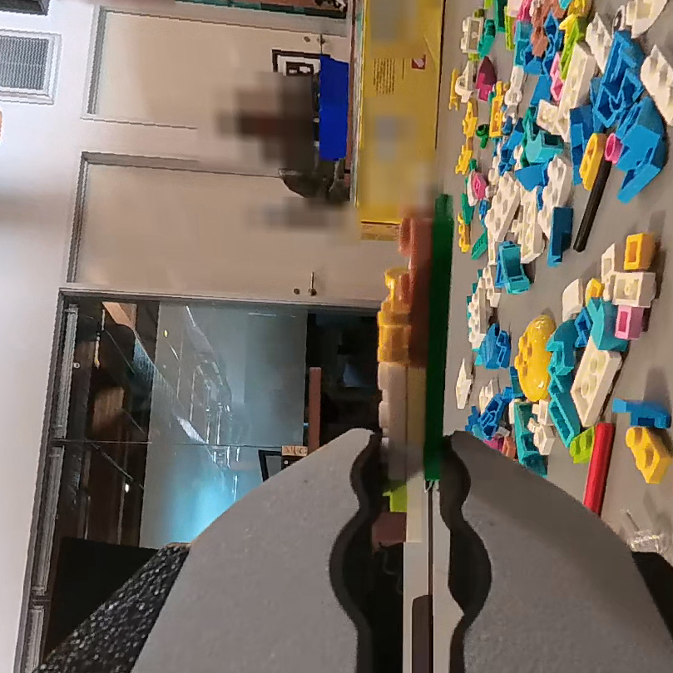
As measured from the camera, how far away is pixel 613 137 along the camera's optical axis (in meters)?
0.187

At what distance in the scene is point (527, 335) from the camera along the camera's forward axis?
9.58 inches

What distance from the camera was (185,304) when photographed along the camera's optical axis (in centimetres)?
449.7

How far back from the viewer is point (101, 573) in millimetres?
1563

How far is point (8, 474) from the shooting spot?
12.967 feet

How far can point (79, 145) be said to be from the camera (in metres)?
4.894

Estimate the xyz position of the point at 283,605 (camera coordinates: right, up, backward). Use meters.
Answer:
(-0.007, -0.035, -0.081)

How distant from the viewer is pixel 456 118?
1.591 feet

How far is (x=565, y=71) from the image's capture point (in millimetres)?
237

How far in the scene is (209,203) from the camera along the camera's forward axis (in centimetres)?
480.9
